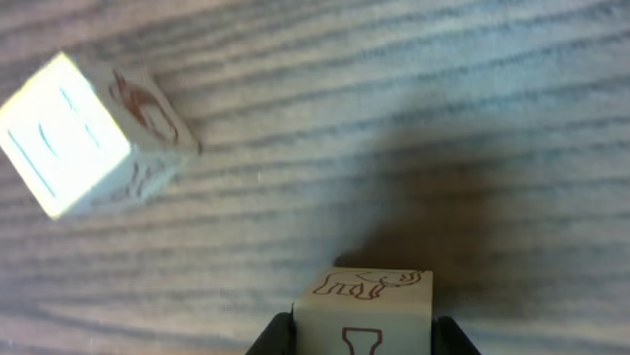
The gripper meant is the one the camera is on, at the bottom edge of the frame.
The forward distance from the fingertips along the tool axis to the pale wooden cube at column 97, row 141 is 2.0 centimeters.
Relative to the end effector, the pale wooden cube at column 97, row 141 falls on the left.
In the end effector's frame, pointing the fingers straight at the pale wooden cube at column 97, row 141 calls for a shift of 6.7 centimeters left and 4.1 centimeters up.
